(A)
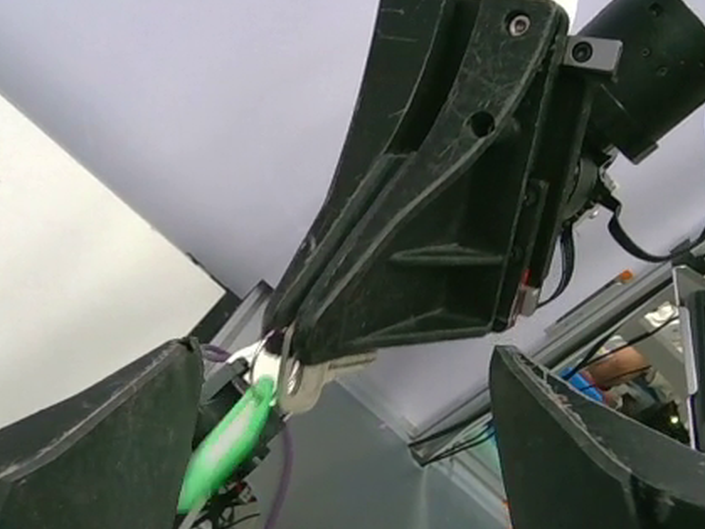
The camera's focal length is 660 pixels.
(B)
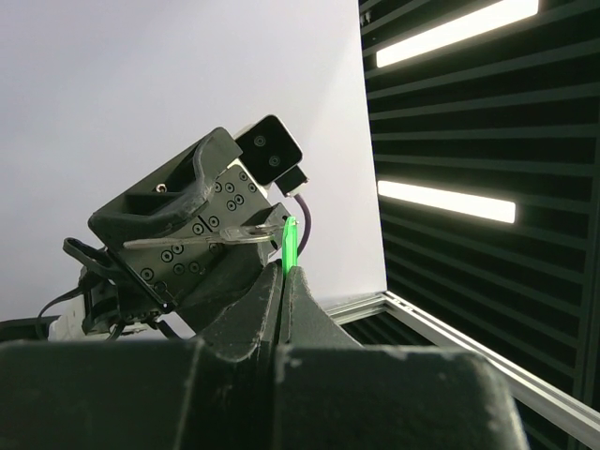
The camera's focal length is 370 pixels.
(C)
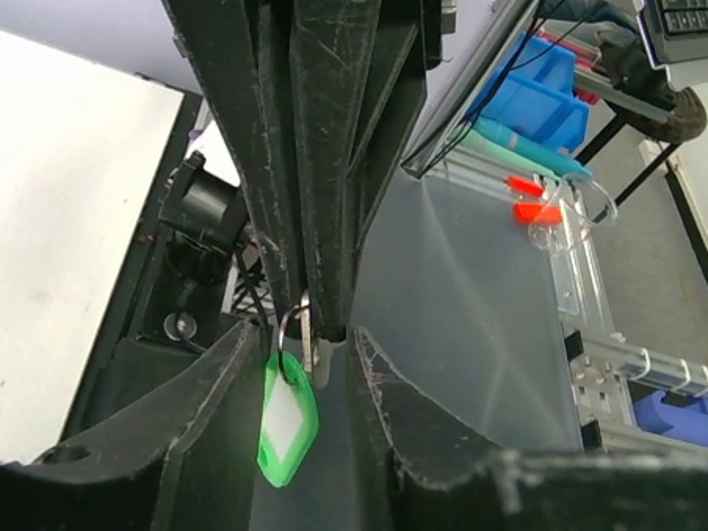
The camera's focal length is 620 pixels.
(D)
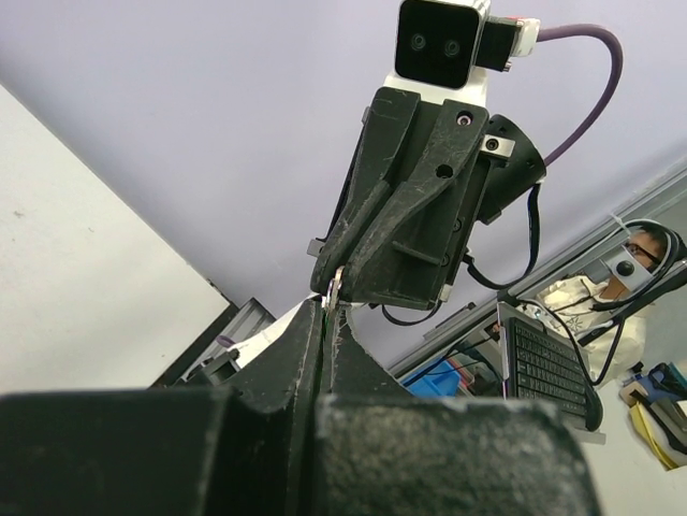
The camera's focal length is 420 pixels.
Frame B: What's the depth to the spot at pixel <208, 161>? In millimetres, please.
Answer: 207 millimeters
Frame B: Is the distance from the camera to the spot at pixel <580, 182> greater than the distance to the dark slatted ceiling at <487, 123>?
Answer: No
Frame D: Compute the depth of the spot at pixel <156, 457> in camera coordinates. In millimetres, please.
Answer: 31 millimeters
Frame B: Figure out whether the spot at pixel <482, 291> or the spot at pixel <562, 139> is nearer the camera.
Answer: The spot at pixel <562, 139>
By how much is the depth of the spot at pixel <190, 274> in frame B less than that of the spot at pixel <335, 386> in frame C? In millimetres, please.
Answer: 410 millimeters
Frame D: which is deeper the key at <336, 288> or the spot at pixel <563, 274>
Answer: The spot at pixel <563, 274>
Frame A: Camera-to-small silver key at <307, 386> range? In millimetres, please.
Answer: 164 millimeters
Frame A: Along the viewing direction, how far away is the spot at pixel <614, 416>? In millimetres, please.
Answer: 99 millimeters
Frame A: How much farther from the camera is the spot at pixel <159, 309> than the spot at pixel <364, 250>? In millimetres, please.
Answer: 546 millimeters
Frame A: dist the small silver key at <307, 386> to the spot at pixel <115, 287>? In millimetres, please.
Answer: 574 millimeters
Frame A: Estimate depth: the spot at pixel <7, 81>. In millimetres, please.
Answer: 787 millimeters
